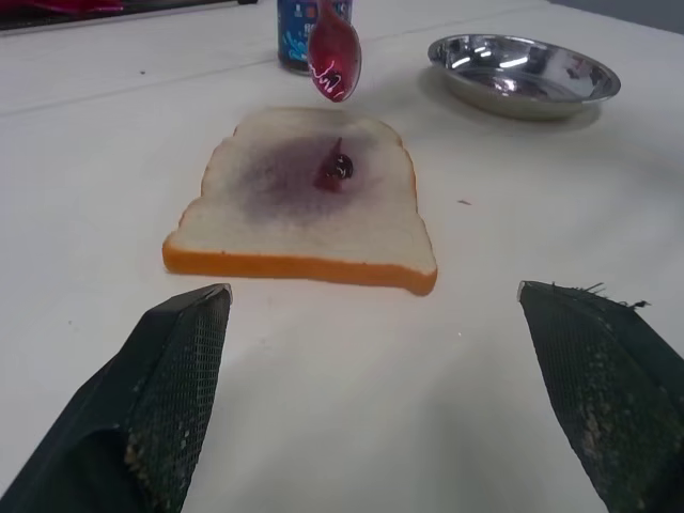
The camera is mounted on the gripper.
more distant: the purple-red spoon bowl at 335,57 or the spot at pixel 434,107 = spot at pixel 434,107
lens-to-spot at pixel 590,413 distance (cm) = 7.4
spatial distance the spot at pixel 260,208 to the purple-red spoon bowl at 335,57 (cm) = 7.8
